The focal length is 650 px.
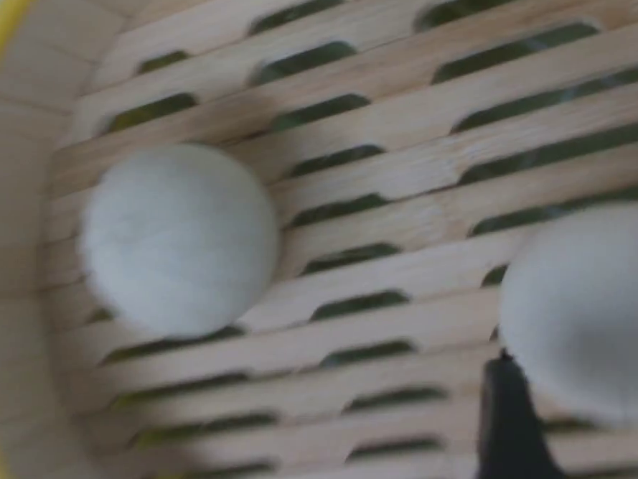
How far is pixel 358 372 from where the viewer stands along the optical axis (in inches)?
7.23

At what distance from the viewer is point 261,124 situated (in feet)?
0.632

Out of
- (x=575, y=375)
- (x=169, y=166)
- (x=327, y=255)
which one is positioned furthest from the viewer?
(x=327, y=255)

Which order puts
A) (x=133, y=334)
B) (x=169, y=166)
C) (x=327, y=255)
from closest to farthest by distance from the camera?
(x=169, y=166) → (x=327, y=255) → (x=133, y=334)

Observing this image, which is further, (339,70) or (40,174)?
(40,174)

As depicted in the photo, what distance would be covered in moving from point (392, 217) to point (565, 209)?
4.6 centimetres

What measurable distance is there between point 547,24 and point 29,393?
0.601ft

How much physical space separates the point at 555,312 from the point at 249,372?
0.095 meters

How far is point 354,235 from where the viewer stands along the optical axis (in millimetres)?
183

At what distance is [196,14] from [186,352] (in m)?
0.102

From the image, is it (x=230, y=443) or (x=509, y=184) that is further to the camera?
(x=230, y=443)

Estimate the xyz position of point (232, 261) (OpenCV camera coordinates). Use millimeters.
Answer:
(-22, 5, 165)

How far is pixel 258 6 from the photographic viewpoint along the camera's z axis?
0.191 meters

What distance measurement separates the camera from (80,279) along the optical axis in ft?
0.706

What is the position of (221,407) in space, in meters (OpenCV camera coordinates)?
(-0.030, 0.051, 0.200)

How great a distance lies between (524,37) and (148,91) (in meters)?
0.112

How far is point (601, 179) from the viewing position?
0.159 m

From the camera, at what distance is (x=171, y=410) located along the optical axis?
0.206m

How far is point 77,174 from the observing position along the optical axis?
8.44 inches

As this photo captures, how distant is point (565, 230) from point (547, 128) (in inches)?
1.38

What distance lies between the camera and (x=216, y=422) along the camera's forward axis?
0.668 feet

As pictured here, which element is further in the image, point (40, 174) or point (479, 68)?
point (40, 174)

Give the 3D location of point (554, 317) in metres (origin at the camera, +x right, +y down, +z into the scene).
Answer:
(0.052, 0.017, 0.140)
